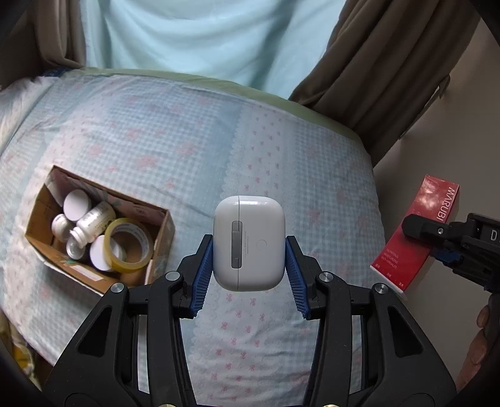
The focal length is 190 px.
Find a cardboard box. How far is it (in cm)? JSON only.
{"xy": [161, 238], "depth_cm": 27.1}
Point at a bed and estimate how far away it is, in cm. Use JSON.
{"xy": [156, 150], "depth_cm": 43.8}
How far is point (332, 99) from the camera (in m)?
0.629
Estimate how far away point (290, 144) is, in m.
0.556
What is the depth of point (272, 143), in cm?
53.8
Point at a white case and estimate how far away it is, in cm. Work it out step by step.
Pixel: (249, 243)
Edges: (212, 243), (285, 243)
Apparent span = 285 - 212 = 73 px
True span: about 4.0 cm
Depth = focal length * true span / apparent span = 190 * 4.0 / 73 = 10.4 cm
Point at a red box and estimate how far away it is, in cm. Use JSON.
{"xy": [405, 256], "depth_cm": 10.6}
